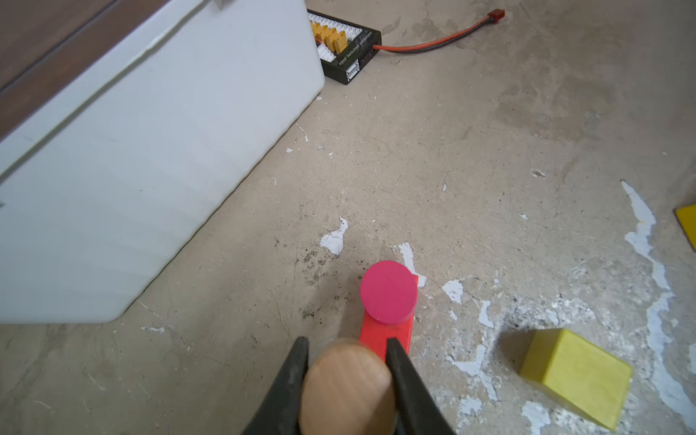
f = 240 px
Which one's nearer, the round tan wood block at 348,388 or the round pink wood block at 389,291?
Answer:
I'd say the round tan wood block.
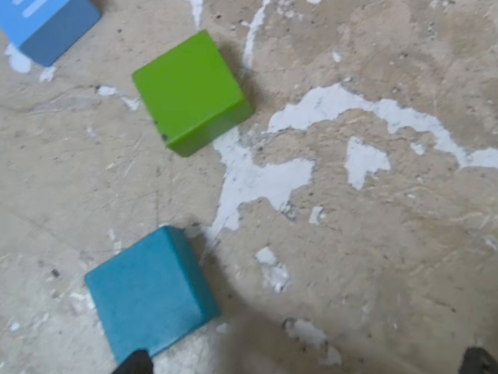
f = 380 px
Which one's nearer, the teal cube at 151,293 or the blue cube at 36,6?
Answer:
I'd say the teal cube.
